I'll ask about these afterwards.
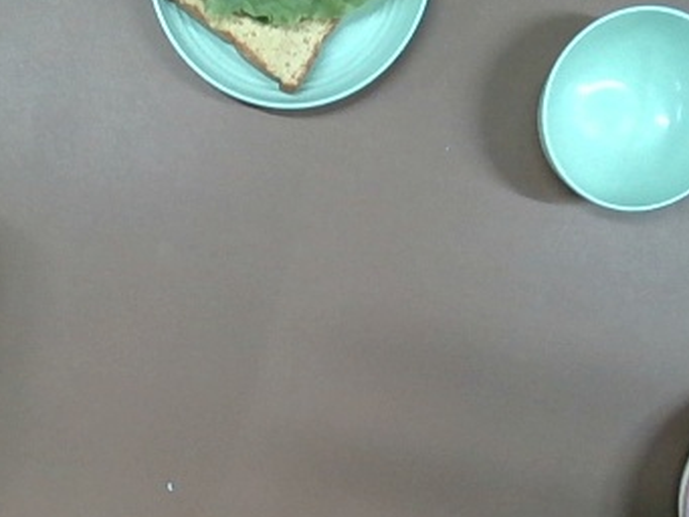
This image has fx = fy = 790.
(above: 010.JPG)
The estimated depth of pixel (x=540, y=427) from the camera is 63.4 cm.
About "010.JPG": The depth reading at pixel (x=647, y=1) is 62.0 cm.
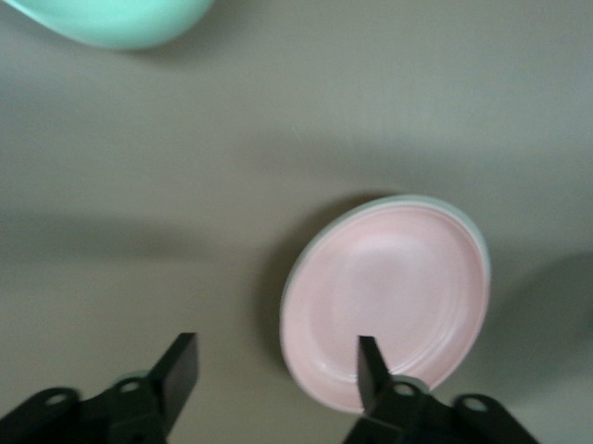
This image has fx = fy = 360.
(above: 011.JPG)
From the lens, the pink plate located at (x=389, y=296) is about 31.7 cm away.
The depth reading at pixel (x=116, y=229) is 26.8 cm.
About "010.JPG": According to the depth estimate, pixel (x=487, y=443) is 63.0 cm from the camera.
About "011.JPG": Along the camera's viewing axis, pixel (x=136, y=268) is 28.0 cm out.
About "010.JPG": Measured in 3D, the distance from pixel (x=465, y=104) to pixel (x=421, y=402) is 23.0 cm.
